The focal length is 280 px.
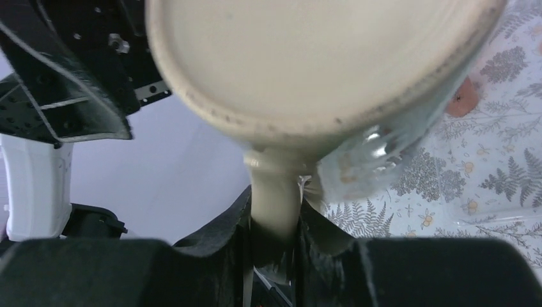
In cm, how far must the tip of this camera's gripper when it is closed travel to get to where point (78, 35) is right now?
18.0

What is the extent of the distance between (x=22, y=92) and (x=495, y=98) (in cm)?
58.7

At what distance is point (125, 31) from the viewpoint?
216 millimetres

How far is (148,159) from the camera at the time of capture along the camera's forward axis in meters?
0.805

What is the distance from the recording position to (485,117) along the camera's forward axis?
0.410 metres

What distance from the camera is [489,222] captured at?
13.81 inches

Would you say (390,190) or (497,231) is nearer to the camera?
(497,231)

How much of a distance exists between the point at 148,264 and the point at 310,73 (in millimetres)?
62

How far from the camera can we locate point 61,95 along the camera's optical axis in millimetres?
175

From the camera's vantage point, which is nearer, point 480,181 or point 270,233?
point 270,233

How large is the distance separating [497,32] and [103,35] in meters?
0.569

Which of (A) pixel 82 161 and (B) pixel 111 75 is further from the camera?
(A) pixel 82 161

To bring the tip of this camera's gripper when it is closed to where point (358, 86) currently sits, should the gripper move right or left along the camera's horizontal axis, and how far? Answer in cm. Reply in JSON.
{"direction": "right", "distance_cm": 2.4}

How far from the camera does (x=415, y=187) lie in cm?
45.2

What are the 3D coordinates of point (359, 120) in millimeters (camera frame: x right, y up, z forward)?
(22, 9, 72)

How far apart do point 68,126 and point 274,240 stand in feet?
0.531

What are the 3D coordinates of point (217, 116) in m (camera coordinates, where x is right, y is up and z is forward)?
(-0.015, 0.011, 0.075)

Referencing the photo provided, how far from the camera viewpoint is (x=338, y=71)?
0.076 m

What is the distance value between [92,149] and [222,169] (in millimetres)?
366

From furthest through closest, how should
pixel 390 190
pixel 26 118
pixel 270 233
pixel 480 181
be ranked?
pixel 390 190, pixel 480 181, pixel 26 118, pixel 270 233

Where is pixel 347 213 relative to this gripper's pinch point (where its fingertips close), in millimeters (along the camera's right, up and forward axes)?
(145, -92, 391)

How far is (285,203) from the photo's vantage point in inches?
3.90

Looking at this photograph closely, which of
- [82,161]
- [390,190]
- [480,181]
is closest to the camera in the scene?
[480,181]

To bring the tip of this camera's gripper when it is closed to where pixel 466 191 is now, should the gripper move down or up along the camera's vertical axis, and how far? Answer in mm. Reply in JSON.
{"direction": "down", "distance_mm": 31}

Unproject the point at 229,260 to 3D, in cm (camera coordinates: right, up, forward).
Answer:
(-1.2, -2.7, 7.3)

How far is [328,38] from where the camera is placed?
0.079 m
